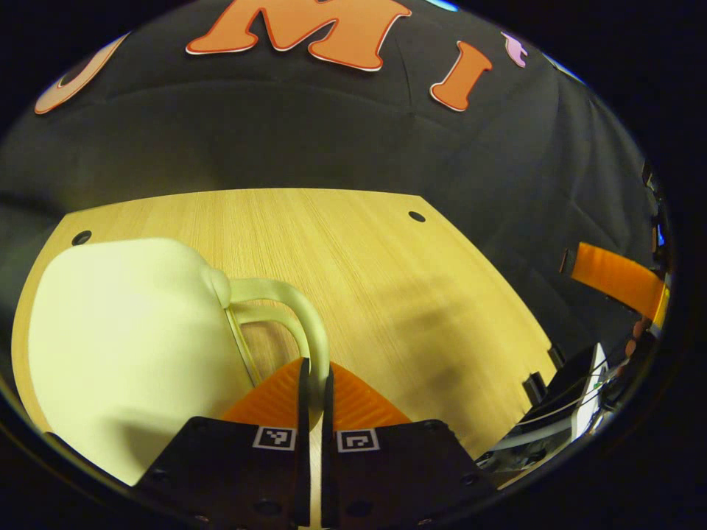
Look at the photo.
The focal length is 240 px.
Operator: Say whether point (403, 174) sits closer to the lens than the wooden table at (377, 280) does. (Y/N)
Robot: N
